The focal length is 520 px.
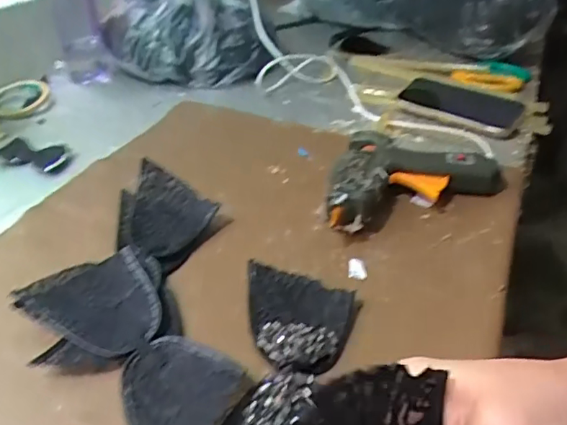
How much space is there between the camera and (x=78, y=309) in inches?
16.01

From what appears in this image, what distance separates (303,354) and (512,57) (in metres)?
0.675

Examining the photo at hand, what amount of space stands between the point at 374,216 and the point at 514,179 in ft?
0.555

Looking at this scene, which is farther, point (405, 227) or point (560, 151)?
point (560, 151)

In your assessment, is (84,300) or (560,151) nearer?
(84,300)

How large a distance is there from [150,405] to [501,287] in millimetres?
300

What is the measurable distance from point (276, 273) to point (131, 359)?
0.461 ft

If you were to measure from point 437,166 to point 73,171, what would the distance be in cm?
42.4

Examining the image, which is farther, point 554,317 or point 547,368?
point 554,317

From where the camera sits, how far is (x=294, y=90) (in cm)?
78.7

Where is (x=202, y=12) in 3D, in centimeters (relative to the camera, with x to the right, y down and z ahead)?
(-13.7, -33.7, 86.7)

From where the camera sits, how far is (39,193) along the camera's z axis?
602 millimetres

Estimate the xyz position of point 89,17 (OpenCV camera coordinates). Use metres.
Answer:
(-0.316, -0.318, 0.826)

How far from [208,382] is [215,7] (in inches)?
26.03

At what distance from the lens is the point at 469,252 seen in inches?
19.38

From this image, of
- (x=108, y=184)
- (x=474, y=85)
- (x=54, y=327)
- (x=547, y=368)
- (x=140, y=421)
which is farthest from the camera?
(x=474, y=85)

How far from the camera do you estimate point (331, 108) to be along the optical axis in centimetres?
75.6

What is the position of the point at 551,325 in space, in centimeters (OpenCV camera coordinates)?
(50.5, 21.3, 101.4)

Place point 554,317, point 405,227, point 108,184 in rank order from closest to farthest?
point 405,227 < point 108,184 < point 554,317

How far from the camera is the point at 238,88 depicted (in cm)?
79.6

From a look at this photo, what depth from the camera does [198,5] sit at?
0.863 metres

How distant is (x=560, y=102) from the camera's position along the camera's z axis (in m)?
1.312

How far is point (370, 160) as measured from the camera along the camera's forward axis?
53.3cm
